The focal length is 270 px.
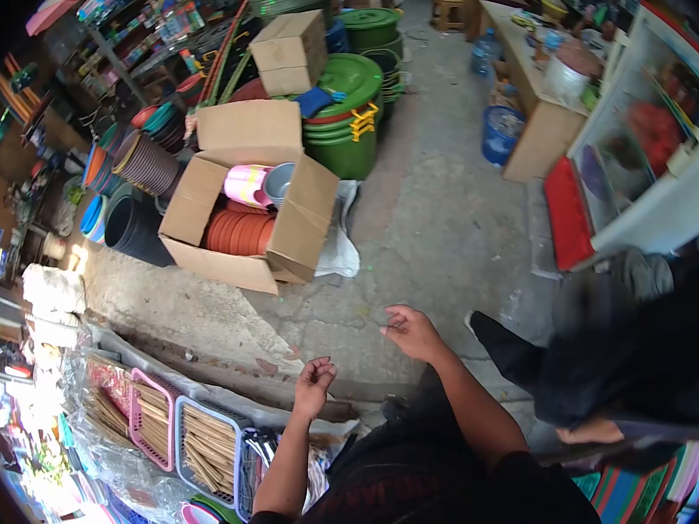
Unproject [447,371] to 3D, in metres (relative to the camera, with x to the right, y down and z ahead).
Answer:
(0.154, 0.175, 0.382)

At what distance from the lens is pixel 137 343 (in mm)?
1361

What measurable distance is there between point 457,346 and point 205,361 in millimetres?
1404

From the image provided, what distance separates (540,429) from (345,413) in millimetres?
1075

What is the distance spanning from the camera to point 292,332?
52.60 inches

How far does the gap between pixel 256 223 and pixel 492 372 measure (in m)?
1.364

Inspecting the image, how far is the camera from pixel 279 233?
3.074 ft

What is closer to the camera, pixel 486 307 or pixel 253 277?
pixel 253 277

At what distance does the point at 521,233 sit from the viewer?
1.273 m

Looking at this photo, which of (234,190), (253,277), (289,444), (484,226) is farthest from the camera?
(484,226)

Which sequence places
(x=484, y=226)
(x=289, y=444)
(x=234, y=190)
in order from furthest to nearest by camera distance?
(x=484, y=226)
(x=234, y=190)
(x=289, y=444)

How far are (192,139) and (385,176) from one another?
119.6cm

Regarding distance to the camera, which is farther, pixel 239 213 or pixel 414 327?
pixel 239 213

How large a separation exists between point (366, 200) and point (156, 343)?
5.405 ft

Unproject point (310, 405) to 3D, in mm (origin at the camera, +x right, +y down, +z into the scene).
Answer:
(-70, 253, 425)

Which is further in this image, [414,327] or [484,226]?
[484,226]

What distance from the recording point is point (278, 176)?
45.58 inches

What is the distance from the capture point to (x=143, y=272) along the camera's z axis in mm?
1567

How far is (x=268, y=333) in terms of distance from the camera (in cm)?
134.4

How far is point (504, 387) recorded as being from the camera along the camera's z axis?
44.07 inches

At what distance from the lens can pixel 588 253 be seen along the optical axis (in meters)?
0.833

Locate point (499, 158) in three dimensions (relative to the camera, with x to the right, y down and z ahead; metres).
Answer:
(0.895, -0.628, 1.352)

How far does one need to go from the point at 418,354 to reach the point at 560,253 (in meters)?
1.146
